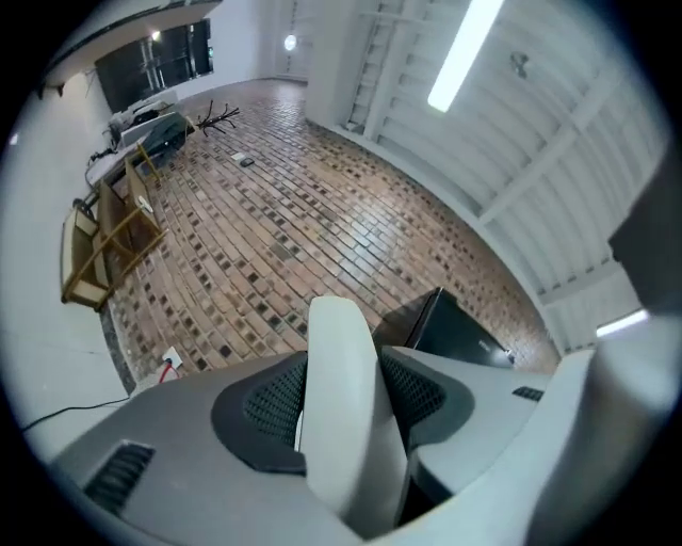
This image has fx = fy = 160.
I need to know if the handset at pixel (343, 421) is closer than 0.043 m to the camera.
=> No.
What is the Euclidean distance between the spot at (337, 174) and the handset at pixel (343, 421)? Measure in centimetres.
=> 129.3 cm or so.
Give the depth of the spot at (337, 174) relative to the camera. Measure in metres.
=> The spot at (337, 174) sits about 1.081 m away.
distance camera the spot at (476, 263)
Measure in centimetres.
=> Around 105.5 cm.
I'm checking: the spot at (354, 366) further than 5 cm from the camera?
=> Yes.
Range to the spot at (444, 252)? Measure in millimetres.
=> 1010 mm.
